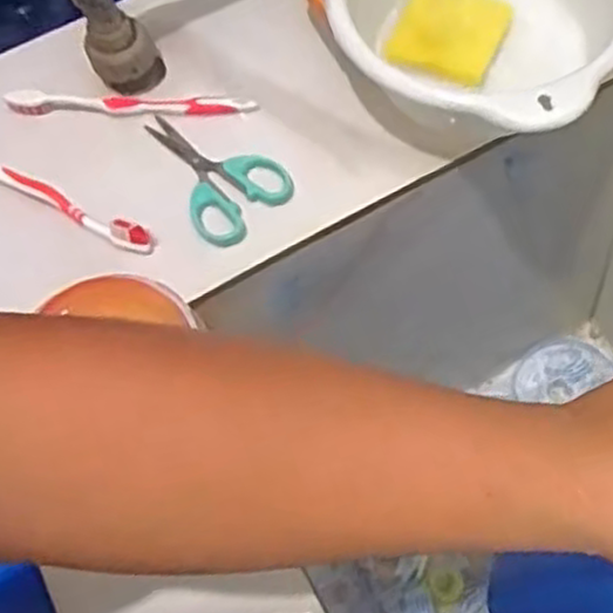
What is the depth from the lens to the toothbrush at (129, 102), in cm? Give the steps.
Opposite edges: (6, 102), (257, 105)
Actual span across the view ≈ 18.1 cm
Span in the image = √((257 − 6)² + (105 − 102)²) = 251 px
Focal length ≈ 820 px
Distance = focal length × actual span ÷ span in the image = 820 × 18.1 ÷ 251 = 59.1 cm
